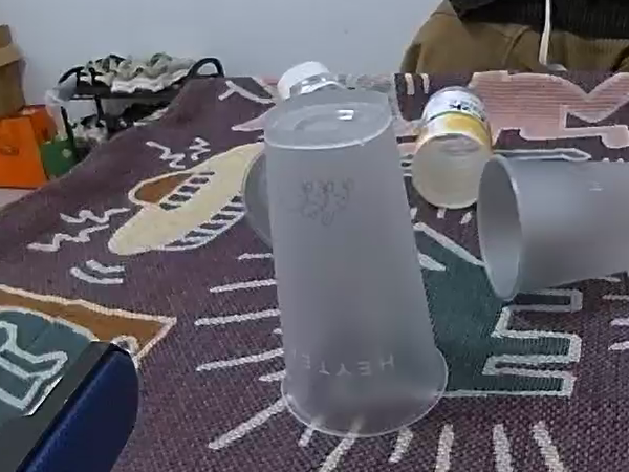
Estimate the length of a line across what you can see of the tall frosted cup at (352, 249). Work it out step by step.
True size ≈ 6.3 cm
Edges: (273, 262), (415, 240)
Size in pixels = √((415 - 273)² + (262 - 240)²) = 144 px
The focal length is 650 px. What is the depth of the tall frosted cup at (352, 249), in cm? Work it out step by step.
Distance from the camera = focal length × true size / size in pixels = 650 × 6.3 / 144 = 28.4 cm
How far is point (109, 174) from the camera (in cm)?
58.6
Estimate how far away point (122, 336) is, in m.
0.374
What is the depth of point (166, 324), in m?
0.386
